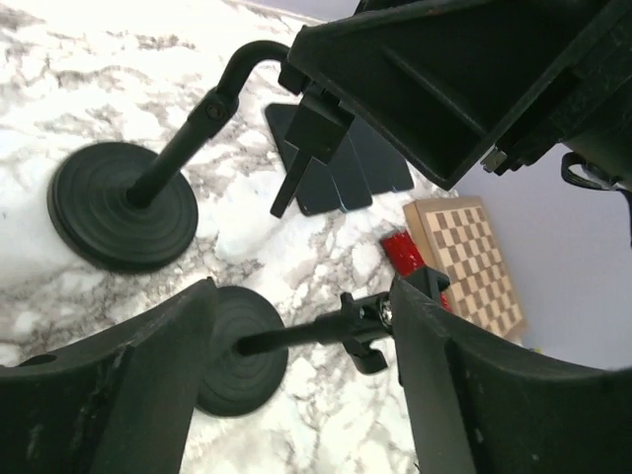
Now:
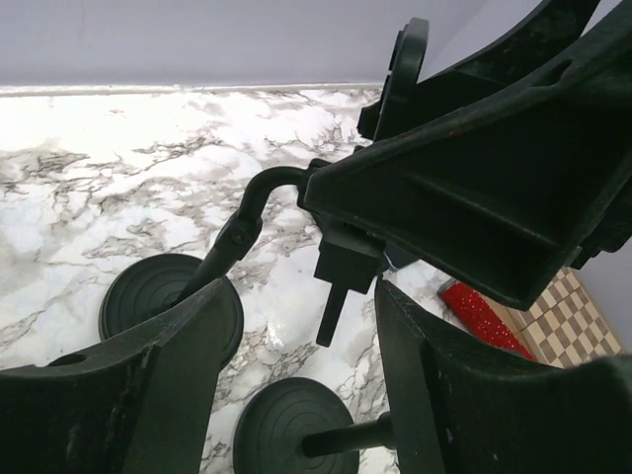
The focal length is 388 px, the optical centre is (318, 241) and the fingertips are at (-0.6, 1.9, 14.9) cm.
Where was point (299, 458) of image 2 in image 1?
[234, 355]
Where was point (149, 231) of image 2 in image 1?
[109, 119]
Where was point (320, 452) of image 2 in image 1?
[254, 351]
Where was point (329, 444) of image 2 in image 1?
[263, 344]
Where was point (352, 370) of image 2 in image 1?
[291, 292]
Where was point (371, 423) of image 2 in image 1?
[306, 324]
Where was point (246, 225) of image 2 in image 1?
[224, 99]
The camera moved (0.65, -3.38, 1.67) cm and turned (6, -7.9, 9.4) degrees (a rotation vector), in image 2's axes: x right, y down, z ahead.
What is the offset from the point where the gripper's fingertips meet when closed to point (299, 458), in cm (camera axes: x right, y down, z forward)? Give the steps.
Same point in image 1: (234, 355)
Lens distortion: small
Without the rotation = (234, 355) rotated by (-6, 7.9, -9.4) degrees = (310, 406)
Shift in y = 406 - 458 = -52 px
Pixels from centre = 406 - 241 = 165 px
Depth = (focal length × move down - pixels from centre × move ahead) / shift = (388 × (-3.38) - 165 × 1.67) / (-52) = (-1311.44 - 275.55) / (-52) = -1586.99 / (-52) = 30.5 cm
Right of the camera ≈ -1.5 cm
Down from the camera ≈ 17.2 cm
From the fingertips = (right, down, depth) - fingertips = (-1.5, 17.2, 30.5) - (-0.6, 1.9, 14.9) = (-0.9, 15.3, 15.6) cm
Is that point where the fingertips would close? no
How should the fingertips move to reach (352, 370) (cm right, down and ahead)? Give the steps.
Same point in image 1: (291, 292)
Lens distortion: small
Without the rotation = (291, 292) rotated by (-6, 7.9, -9.4) degrees = (357, 333)
Shift in y = 333 - 370 = -37 px
Pixels from centre = 333 - 241 = 92 px
Depth = (focal length × move down - pixels from centre × move ahead) / shift = (388 × (-3.38) - 92 × 1.67) / (-37) = (-1311.44 - 153.64) / (-37) = -1465.08 / (-37) = 39.6 cm
Right of the camera = (x - centre x) × depth / focal length = (352 - 318) × 39.6 / 388 = 3.5 cm
Down from the camera = (y - centre y) × depth / focal length = (370 - 241) × 39.6 / 388 = 13.2 cm
From the fingertips = (right, down, depth) - fingertips = (3.5, 13.2, 39.6) - (-0.6, 1.9, 14.9) = (4.1, 11.3, 24.7) cm
Is that point where the fingertips would close? no
